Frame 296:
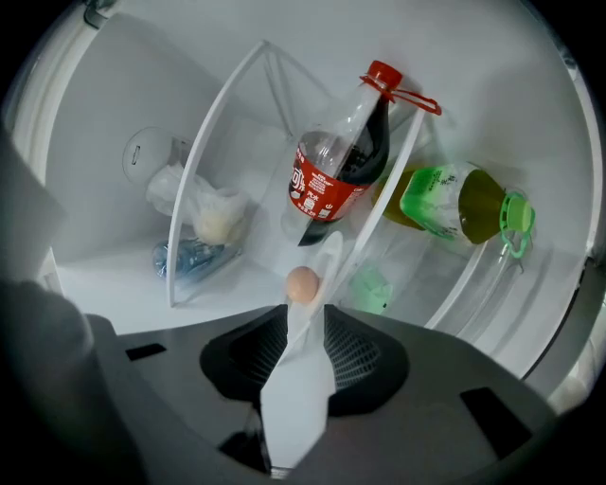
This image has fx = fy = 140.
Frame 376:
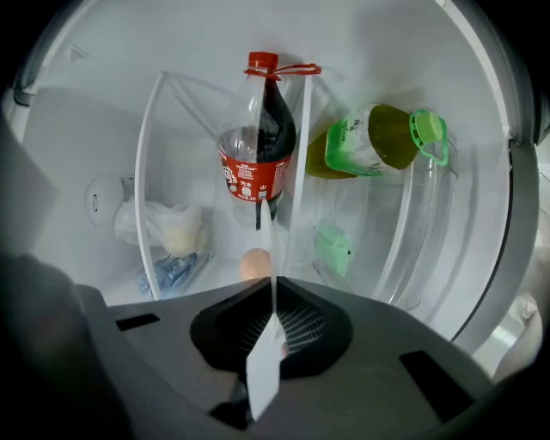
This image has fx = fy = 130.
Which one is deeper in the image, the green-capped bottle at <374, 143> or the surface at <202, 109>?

surface at <202, 109>

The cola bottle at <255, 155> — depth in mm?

138

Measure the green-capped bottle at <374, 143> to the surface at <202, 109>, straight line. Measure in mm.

298

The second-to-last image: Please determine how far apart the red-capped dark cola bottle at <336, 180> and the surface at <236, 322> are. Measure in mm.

144

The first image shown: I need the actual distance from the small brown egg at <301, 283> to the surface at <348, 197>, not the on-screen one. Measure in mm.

113

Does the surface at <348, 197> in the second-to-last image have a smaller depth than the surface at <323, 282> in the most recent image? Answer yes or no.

yes

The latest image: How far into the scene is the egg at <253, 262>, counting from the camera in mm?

138

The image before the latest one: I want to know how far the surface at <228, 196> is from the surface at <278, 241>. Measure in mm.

203

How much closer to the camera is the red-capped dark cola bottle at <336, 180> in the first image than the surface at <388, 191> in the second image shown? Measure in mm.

180

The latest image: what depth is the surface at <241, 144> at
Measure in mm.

135

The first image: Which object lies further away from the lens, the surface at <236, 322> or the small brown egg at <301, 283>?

small brown egg at <301, 283>

